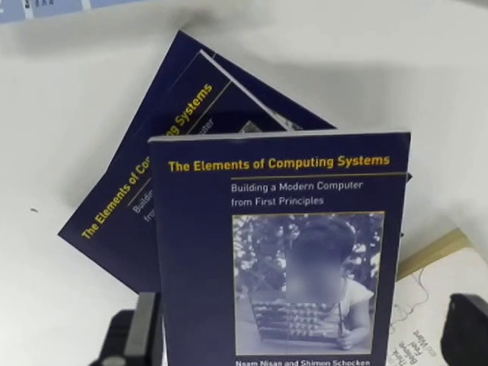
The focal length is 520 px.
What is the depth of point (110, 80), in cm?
44.4
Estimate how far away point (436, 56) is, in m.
0.417
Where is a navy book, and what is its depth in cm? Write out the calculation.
Pixel: (282, 201)
Opposite edges: (159, 254), (397, 255)
Size in pixels = √((397 - 159)² + (255 - 254)²) = 238 px
Actual size ≈ 19.9 cm
Distance from the camera = focal length × actual size / size in pixels = 520 × 19.9 / 238 = 43.5 cm
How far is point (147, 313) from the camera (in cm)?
14.1
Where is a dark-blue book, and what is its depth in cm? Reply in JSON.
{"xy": [208, 98], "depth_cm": 40.8}
